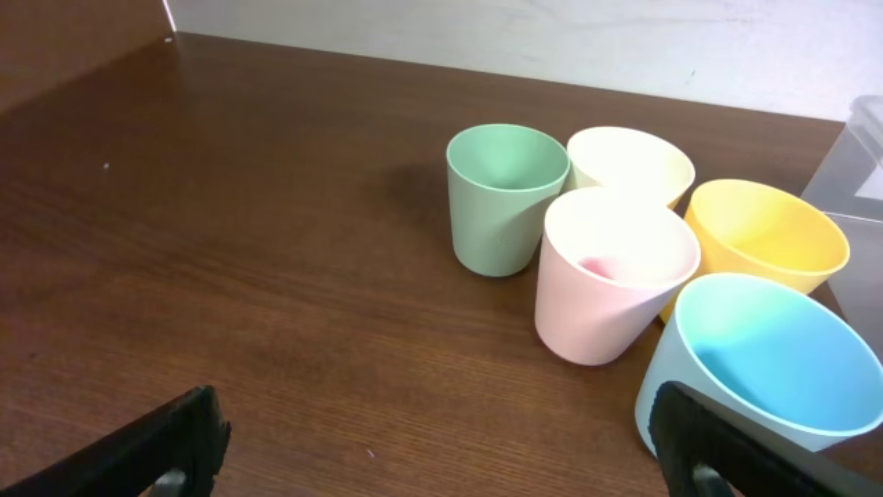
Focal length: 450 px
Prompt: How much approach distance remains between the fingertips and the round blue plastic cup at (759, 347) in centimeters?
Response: roughly 10.6 cm

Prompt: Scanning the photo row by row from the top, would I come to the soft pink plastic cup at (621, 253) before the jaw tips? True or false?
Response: true

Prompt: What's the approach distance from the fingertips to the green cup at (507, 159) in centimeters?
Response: roughly 23.6 cm

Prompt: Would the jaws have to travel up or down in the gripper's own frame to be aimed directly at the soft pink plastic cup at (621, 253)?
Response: down

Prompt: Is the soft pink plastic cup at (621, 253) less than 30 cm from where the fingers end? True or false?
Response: true

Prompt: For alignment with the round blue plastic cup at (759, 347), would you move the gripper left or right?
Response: right

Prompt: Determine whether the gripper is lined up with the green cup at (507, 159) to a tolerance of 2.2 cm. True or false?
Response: false

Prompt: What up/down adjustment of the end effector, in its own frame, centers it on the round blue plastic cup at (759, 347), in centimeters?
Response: 6.8 cm down

